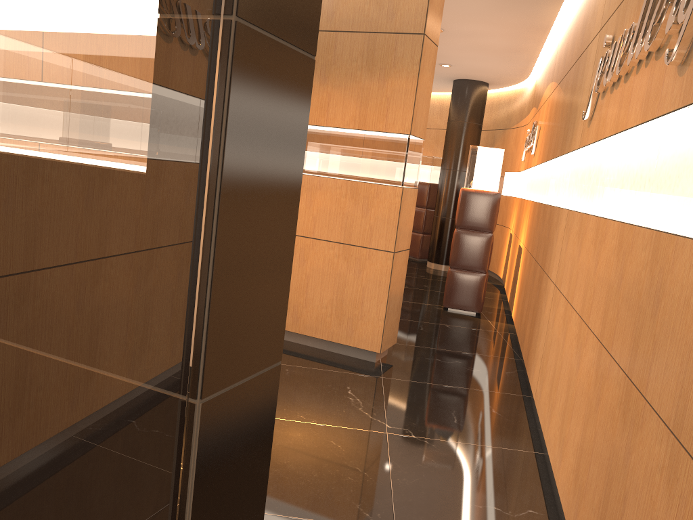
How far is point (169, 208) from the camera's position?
1.20m

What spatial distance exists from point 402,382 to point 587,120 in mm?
2243

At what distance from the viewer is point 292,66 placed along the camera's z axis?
1554 millimetres

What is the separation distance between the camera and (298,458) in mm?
3158

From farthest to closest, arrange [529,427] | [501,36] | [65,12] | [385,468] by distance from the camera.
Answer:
[501,36]
[529,427]
[385,468]
[65,12]

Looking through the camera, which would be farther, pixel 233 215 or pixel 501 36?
pixel 501 36

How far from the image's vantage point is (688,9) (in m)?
1.89

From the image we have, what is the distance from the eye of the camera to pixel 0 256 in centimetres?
78

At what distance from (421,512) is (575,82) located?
343 centimetres

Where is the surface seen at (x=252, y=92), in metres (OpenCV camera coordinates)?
(-0.22, -0.39, 1.40)

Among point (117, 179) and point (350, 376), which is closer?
point (117, 179)

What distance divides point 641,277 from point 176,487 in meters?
1.66

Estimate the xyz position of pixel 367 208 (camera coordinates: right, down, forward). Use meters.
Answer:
(0.17, -0.41, 4.79)

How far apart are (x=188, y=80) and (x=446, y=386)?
379cm

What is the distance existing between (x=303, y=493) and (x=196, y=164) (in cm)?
202

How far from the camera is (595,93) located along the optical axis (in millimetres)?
3496

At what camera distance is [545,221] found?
520 cm

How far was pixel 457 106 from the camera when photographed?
33.9ft

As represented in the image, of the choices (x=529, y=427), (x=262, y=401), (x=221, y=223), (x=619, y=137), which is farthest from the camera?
(x=529, y=427)

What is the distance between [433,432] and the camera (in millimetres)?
3706

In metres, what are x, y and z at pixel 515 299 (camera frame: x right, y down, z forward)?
(1.94, 0.45, 6.89)

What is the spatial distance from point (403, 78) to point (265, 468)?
350 cm
